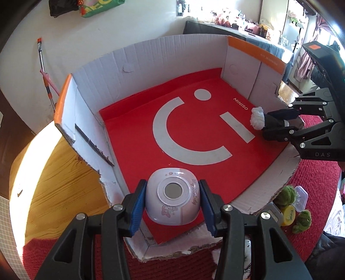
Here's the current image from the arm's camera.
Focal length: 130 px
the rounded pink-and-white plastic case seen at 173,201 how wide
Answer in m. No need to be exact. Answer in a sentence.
The width across the rounded pink-and-white plastic case seen at 173,201 works out to 0.04 metres.
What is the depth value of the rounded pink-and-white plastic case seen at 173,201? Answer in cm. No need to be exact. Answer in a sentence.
The camera sees the rounded pink-and-white plastic case seen at 173,201 at a depth of 9 centimetres.
